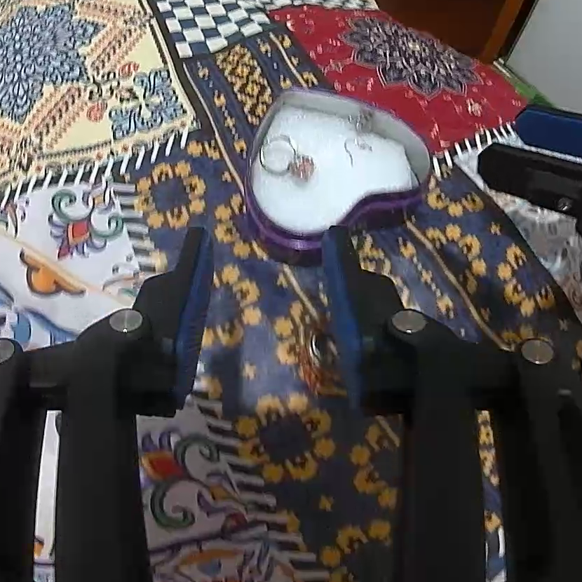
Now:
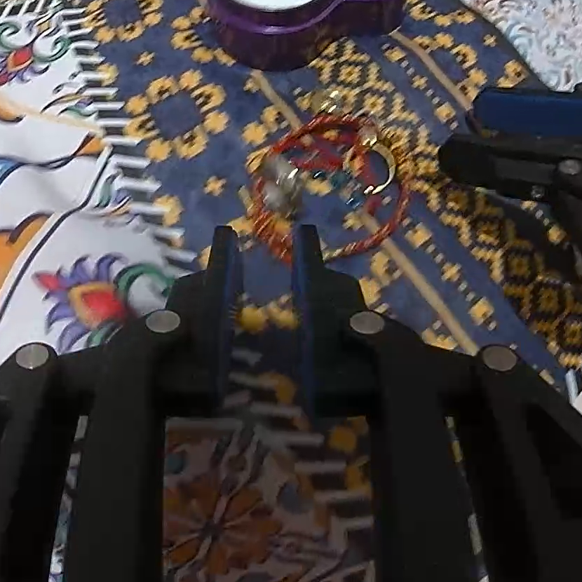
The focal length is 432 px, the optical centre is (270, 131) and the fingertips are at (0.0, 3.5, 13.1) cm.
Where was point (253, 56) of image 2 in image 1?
[284, 255]
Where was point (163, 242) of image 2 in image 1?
[207, 414]
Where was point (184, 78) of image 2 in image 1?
[225, 273]
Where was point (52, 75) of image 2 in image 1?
[109, 254]
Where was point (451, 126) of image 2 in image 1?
[450, 316]
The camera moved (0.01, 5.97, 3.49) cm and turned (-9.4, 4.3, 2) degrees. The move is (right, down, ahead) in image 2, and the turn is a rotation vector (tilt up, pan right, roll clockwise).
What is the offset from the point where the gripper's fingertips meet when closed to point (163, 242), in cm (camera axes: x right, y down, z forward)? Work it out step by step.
Same point in image 1: (207, 414)
Lens distortion: too large to triangulate
Depth ≈ 13.8 cm
Right of the camera ≈ -3.6 cm
Down from the camera ≈ 3.7 cm
Offset = (right, down, depth) − fingertips = (-3.6, 3.7, 13.8) − (0.0, 3.5, 13.1) = (-3.6, 0.2, 0.7) cm
Between the fingers? maybe
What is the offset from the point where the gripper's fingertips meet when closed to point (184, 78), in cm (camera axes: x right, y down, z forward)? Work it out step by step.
Same point in image 1: (225, 273)
Lens distortion: small
With the camera's turn undone = (225, 273) rotated by (9.4, -4.3, -2) degrees = (198, 201)
Shift in y = 201 − 78 = 123 px
Pixels from centre = 201 − 131 = 70 px
Depth = (focal length × move down − pixels from centre × move ahead) ÷ shift = (432 × 5.97 − 70 × 3.49) ÷ 123 = (2579.04 − 244.3) ÷ 123 = 2334.74 ÷ 123 = 19.0 cm
Right of the camera = (x − centre x) × depth ÷ focal length = (184 − 270) × 19.0 ÷ 432 = -3.8 cm
Down from the camera = (y − centre y) × depth ÷ focal length = (78 − 131) × 19.0 ÷ 432 = -2.3 cm
Offset = (right, down, depth) − fingertips = (-3.8, -2.3, 19.0) − (0.0, 3.5, 13.1) = (-3.8, -5.8, 5.9) cm
Between the fingers? no
